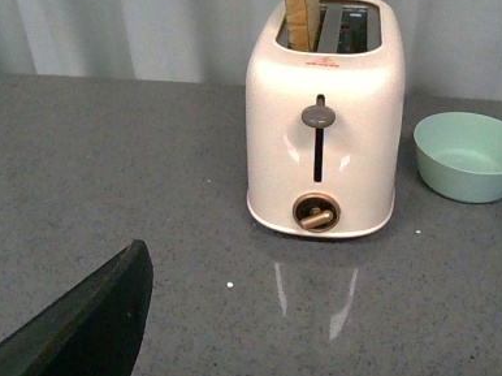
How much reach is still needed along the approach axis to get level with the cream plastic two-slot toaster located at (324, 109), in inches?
10 inches
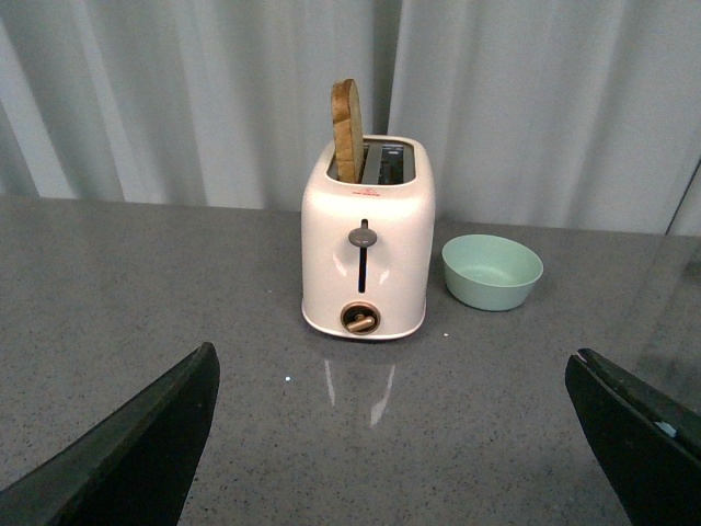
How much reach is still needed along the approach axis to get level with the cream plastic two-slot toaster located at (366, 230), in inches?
10 inches
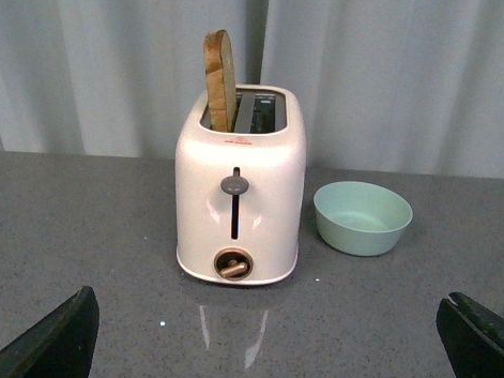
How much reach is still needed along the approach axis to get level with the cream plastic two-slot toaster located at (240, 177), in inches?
10 inches
